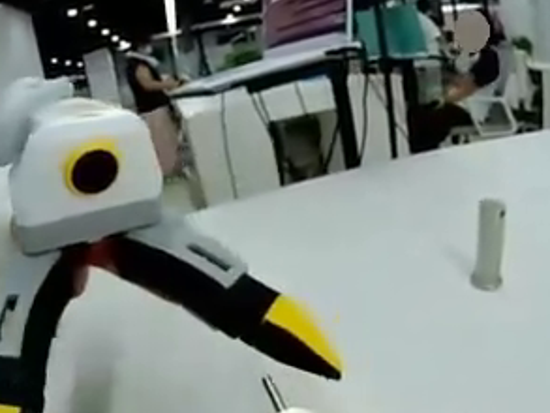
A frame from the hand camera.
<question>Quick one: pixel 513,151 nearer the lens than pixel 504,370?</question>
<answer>no</answer>
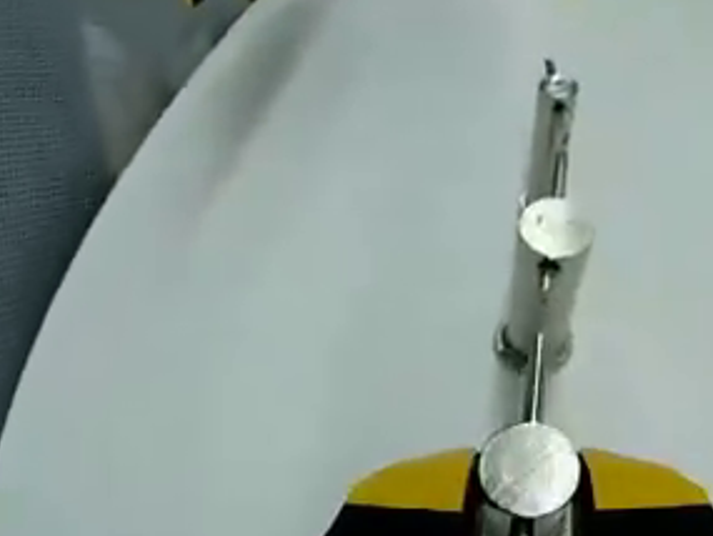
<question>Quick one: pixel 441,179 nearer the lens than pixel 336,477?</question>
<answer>no</answer>
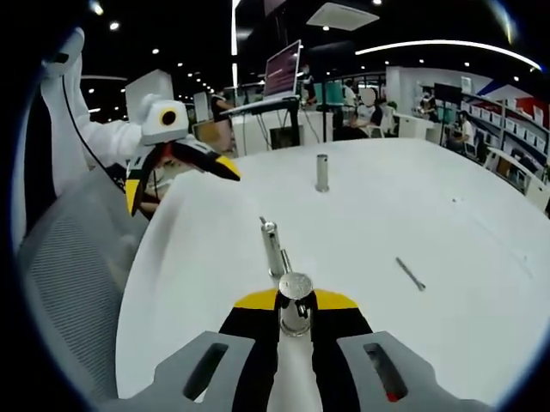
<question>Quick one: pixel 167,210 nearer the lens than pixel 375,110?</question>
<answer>yes</answer>
